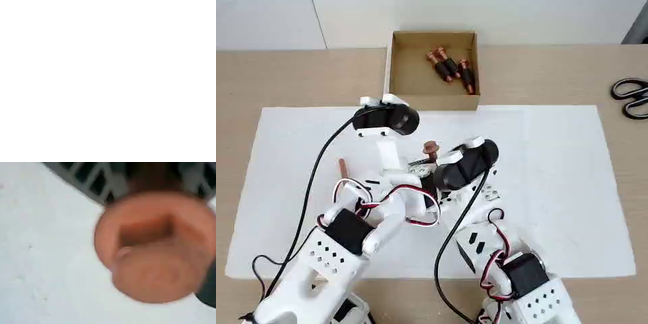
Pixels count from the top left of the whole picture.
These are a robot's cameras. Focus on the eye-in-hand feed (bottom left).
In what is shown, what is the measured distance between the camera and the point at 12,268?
8.68 inches

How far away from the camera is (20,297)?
219 mm

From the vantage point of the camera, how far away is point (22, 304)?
8.61 inches

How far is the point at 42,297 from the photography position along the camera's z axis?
0.230m
